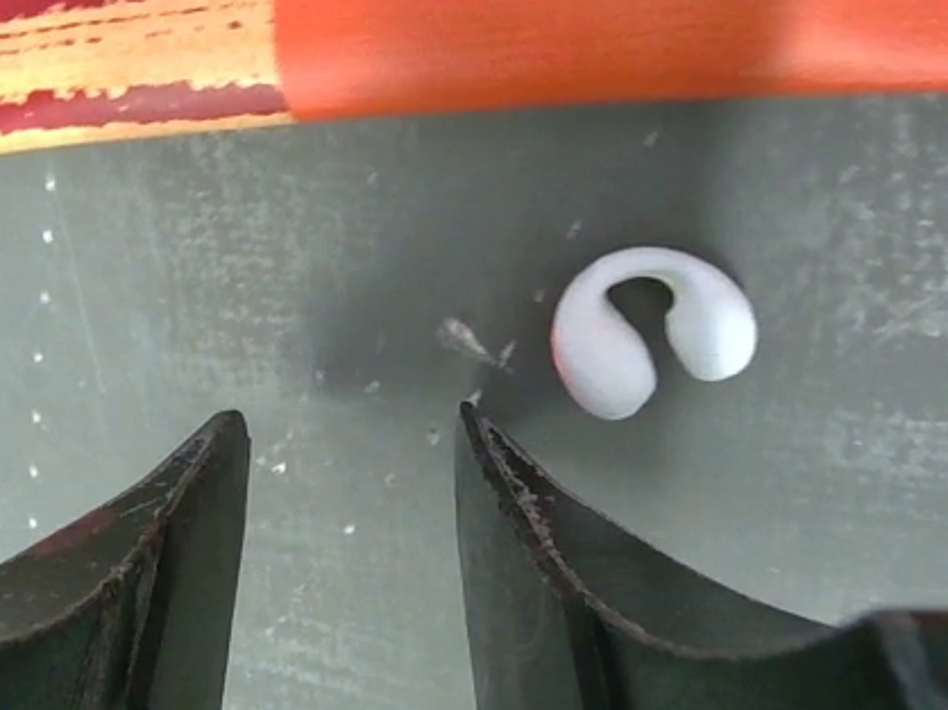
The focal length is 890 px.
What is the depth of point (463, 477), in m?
0.131
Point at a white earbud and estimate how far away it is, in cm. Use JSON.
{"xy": [604, 359], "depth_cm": 13.5}
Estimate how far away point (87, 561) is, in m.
0.085
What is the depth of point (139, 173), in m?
0.155
